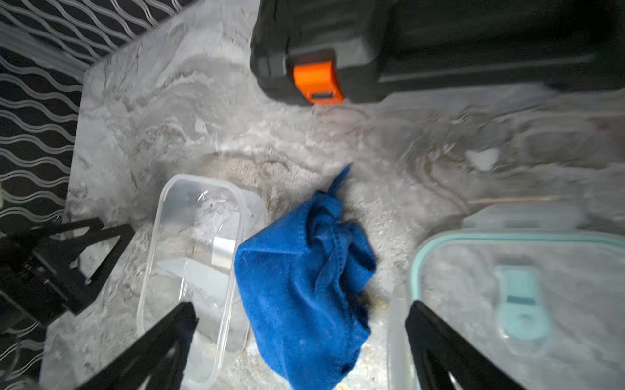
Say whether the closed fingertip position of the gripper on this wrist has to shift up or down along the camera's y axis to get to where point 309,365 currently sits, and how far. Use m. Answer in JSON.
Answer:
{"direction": "down", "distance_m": 0.086}

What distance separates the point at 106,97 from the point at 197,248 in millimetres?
438

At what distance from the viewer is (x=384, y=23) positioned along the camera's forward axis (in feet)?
0.525

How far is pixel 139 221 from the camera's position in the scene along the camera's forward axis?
38.0 cm

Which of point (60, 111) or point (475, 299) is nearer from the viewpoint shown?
point (475, 299)

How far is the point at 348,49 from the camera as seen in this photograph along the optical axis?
16.6cm

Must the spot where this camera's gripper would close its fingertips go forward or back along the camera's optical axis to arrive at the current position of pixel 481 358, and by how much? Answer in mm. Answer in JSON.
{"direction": "back", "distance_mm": 29}

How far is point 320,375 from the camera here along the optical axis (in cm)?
18.4

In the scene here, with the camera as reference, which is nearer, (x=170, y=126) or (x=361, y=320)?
(x=361, y=320)

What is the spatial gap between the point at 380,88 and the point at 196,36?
351 millimetres

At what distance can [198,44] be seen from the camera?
1.206 ft

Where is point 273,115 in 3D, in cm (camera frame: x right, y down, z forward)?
(-3.9, -9.2, 28.2)

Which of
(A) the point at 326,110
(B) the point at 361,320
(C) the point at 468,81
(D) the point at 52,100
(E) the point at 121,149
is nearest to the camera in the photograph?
(C) the point at 468,81

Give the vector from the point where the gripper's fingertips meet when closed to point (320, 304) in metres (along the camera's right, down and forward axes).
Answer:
(0.013, 0.034, 0.082)

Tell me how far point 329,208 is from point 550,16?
19.4cm

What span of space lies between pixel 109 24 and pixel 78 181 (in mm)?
335

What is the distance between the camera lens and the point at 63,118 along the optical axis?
593 mm

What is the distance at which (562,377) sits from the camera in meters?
0.148

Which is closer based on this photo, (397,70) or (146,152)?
(397,70)

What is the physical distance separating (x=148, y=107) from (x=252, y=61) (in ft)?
1.026

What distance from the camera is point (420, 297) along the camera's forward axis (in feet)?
0.602

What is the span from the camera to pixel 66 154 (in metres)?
0.598

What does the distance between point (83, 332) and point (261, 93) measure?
1.772 feet

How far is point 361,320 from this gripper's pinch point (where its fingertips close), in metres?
0.118

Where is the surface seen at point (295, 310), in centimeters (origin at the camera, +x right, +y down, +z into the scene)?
(-0.7, 9.3, 18.4)

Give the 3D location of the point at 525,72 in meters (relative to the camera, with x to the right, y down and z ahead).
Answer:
(0.146, -0.074, 0.144)

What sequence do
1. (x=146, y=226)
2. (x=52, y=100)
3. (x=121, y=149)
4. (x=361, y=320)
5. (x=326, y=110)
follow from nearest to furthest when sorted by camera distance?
1. (x=361, y=320)
2. (x=326, y=110)
3. (x=146, y=226)
4. (x=121, y=149)
5. (x=52, y=100)
